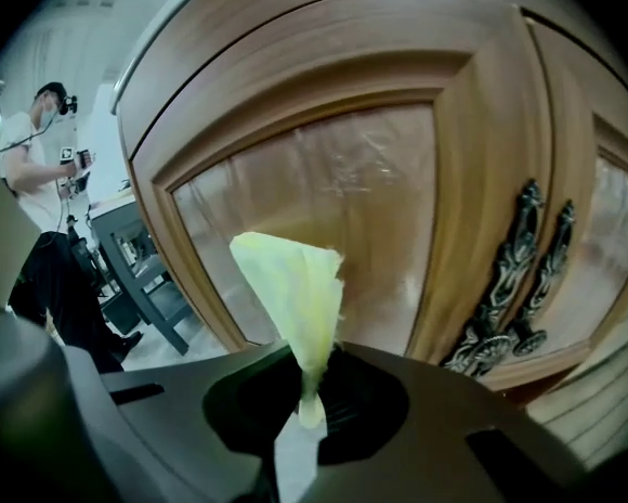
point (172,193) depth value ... 99mm
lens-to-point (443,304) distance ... 70mm
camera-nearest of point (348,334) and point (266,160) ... point (266,160)
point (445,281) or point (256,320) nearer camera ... point (445,281)
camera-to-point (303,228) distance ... 80mm
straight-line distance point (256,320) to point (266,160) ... 132mm
